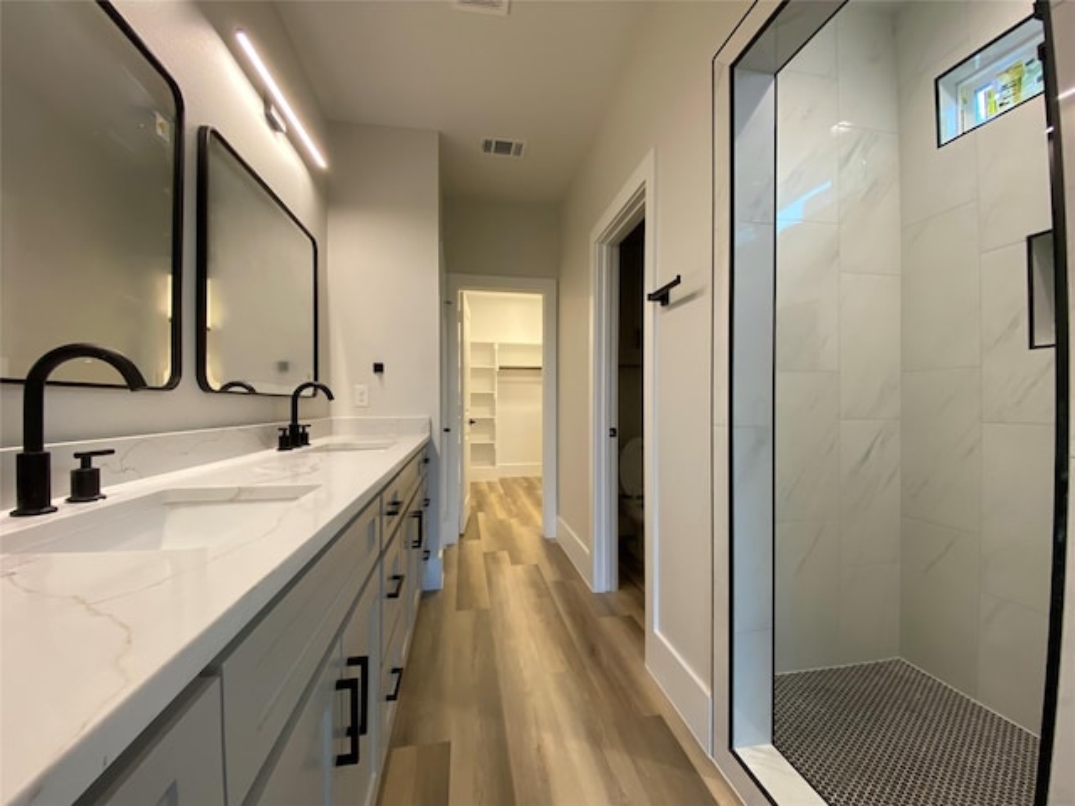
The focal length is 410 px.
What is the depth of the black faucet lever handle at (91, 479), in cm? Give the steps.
Opposite edges: (92, 450), (91, 502)
Physical size ~ 9.6 cm
Size in the image = sqrt((92 - 91)**2 + (502 - 450)**2) = 52 px
Depth = focal length * physical size / size in the image = 410 * 9.6 / 52 = 75.7 cm
